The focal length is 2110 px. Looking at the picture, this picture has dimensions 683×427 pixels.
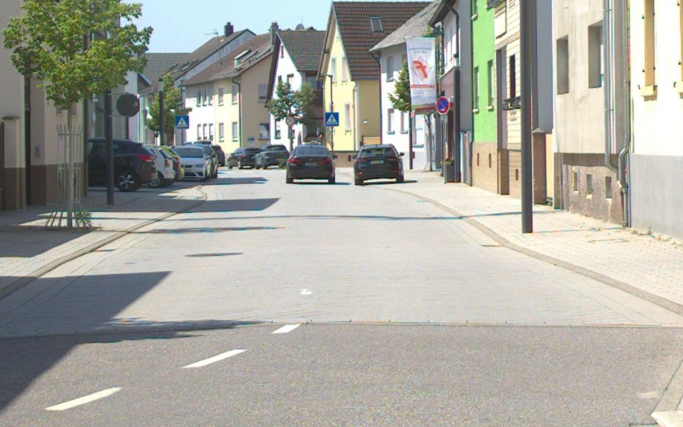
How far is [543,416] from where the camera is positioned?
1163 cm

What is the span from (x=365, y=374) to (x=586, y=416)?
2.05 m

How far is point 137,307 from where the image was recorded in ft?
61.7

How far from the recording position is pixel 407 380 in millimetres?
13053

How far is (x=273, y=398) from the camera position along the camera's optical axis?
12.5 meters

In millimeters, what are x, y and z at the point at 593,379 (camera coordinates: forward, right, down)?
(13221, 1582, 1038)

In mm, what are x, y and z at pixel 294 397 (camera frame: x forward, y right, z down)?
(12380, -272, 1064)

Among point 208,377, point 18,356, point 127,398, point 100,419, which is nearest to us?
point 100,419

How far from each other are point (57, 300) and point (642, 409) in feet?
29.3

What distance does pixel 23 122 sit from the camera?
4843 cm

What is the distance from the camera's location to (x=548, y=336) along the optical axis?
15403mm

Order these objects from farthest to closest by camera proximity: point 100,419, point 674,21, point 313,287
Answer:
point 674,21 → point 313,287 → point 100,419

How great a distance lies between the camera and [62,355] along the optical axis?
14.9 m

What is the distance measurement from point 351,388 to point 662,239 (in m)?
16.3

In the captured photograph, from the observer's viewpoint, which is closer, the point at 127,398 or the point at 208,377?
the point at 127,398

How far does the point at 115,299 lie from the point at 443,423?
871 centimetres

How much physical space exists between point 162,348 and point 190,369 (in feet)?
4.36

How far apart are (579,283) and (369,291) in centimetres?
276

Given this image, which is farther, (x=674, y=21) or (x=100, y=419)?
(x=674, y=21)

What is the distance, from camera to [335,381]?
1298 centimetres

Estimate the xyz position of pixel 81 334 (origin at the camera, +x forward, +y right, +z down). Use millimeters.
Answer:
(16140, -1965, 913)

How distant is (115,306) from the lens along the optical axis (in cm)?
1873

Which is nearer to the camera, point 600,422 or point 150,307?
point 600,422
